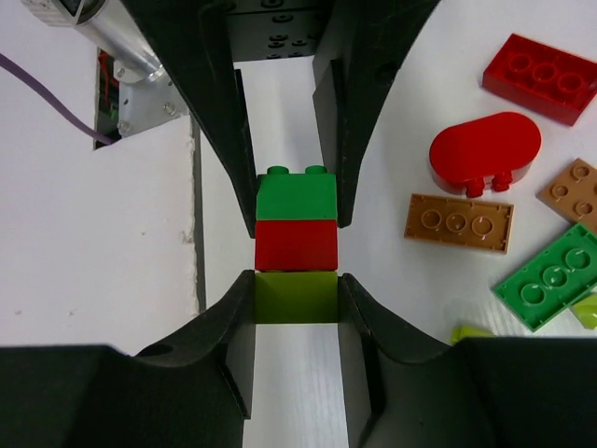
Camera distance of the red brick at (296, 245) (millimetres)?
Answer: 138 mm
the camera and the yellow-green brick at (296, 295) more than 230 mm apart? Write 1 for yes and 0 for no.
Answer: 0
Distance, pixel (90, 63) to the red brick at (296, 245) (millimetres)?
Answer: 437 mm
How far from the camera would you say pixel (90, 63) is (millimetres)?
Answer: 432 mm
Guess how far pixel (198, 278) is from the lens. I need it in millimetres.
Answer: 319 mm
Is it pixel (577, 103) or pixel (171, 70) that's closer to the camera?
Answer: Pixel (171, 70)
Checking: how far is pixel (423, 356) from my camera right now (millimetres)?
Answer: 67 mm
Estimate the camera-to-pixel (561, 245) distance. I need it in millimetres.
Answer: 218 mm
